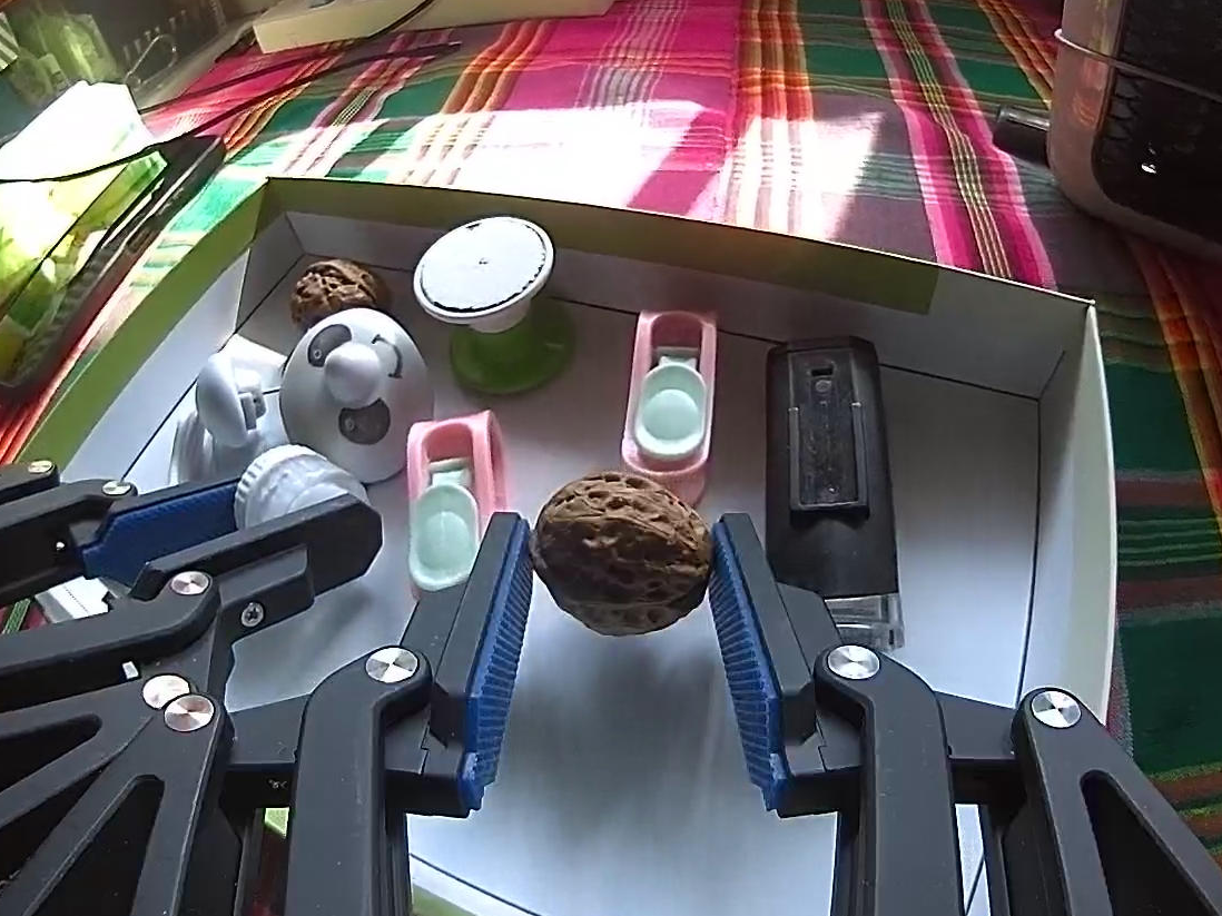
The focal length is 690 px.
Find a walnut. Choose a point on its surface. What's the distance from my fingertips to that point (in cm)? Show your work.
Where the fingertips would meet: at (618, 550), depth ≈ 12.9 cm
Walnut: at (621, 551), depth ≈ 10.5 cm
Forward = object depth - fingertip depth = 10.5 - 12.9 = -2.4 cm
Right of the fingertips ≈ 0.0 cm
Down from the fingertips ≈ -0.7 cm
Straight-line distance = √(forward² + right² + down²) = √((-2.4)² + 0.0² + (-0.7)²) = 2.5 cm
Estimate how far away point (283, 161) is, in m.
0.279
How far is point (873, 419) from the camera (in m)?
0.130
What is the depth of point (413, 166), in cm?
25.3
